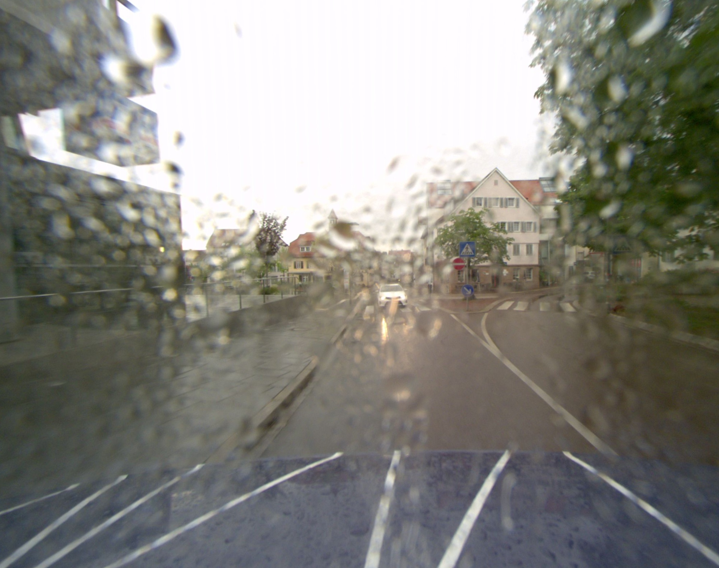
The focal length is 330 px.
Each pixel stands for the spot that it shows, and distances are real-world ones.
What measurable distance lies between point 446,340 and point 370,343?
212cm

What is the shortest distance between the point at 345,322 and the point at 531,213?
99.1ft

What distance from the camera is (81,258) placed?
31.3 feet

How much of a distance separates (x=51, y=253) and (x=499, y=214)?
35.3 m

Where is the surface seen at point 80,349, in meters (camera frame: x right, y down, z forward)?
(-4.89, 1.17, 6.52)

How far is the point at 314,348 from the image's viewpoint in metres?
8.33

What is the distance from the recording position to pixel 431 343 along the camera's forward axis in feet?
27.7

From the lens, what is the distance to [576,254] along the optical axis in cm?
4330

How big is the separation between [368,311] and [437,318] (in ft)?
19.2

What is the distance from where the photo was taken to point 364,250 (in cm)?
6208

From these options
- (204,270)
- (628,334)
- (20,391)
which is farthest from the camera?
(204,270)

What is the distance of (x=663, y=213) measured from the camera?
10388 mm

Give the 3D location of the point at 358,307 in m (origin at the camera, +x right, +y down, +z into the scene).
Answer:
(0.07, 1.57, 22.29)

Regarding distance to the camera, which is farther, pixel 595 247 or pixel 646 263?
pixel 646 263

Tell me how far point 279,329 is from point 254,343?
2.49m

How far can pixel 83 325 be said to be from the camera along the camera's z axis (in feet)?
30.7

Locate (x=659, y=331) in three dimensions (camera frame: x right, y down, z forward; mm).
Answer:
(8162, 1284, 7986)

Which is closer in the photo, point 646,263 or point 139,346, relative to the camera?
point 139,346

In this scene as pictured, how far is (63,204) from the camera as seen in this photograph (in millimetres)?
9245

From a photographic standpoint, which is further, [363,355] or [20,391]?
[363,355]

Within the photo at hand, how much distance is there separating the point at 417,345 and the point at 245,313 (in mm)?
5867

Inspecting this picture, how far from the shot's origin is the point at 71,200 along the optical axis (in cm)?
936

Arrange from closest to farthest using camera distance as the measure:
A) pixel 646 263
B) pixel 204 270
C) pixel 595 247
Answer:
pixel 595 247 → pixel 646 263 → pixel 204 270
